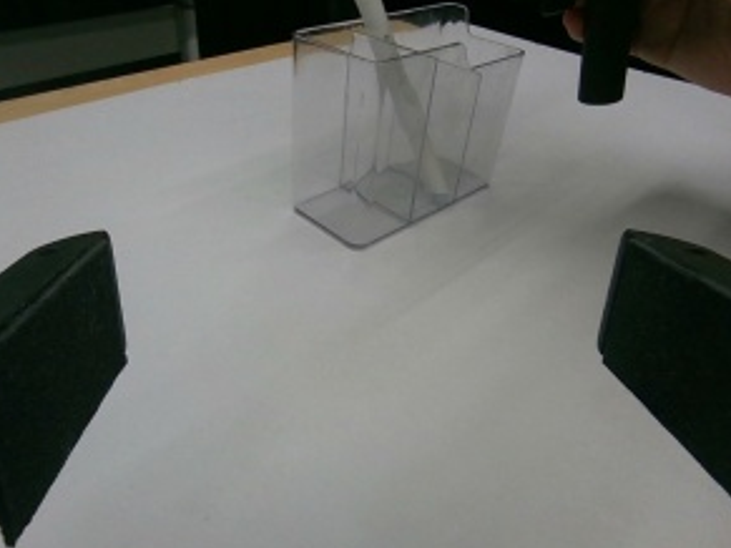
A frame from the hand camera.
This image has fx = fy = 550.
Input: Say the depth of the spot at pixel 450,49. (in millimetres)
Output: 271
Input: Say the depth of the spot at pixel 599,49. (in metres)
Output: 0.314
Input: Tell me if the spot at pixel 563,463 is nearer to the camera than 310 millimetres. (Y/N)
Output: Y.
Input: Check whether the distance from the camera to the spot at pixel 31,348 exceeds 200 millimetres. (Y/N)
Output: N.
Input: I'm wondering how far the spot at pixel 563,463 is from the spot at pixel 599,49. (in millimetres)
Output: 230
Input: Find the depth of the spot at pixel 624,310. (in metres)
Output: 0.094
